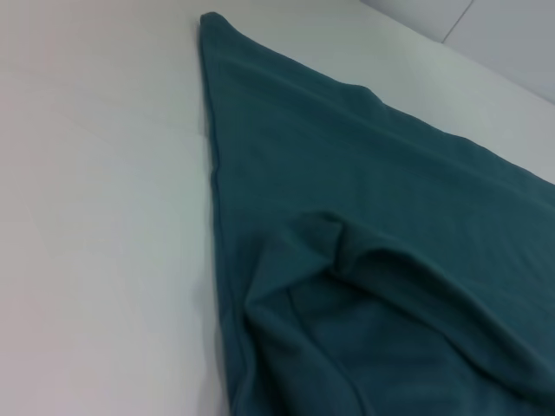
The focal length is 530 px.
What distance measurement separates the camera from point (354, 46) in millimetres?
655

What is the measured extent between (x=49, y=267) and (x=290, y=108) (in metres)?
0.264

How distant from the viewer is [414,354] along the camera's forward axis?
0.286m

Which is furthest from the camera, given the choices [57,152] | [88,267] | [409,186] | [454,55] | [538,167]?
[454,55]

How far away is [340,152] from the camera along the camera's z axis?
1.378 ft

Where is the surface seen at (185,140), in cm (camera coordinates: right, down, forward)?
(-5.4, -4.4, 32.9)

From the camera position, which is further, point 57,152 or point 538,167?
point 538,167

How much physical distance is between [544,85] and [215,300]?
996 millimetres

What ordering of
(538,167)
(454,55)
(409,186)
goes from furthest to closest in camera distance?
(454,55) → (538,167) → (409,186)

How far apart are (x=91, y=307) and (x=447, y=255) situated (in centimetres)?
26.5

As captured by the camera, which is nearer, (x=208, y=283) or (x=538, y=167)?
(x=208, y=283)

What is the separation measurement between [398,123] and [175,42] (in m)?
0.235

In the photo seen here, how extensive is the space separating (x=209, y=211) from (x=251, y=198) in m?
0.034

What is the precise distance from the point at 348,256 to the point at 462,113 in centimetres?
45.0

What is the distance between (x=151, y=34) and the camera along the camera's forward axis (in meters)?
0.412

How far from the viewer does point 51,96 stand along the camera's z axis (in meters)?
0.296

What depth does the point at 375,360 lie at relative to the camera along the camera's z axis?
267 millimetres

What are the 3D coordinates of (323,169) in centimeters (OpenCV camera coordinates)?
(3.8, -3.1, 38.8)

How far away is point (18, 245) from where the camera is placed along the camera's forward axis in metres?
0.216

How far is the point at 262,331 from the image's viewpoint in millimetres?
240

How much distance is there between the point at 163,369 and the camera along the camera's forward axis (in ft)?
0.679

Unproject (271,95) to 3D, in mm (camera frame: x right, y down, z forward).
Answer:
(0, -95, 433)
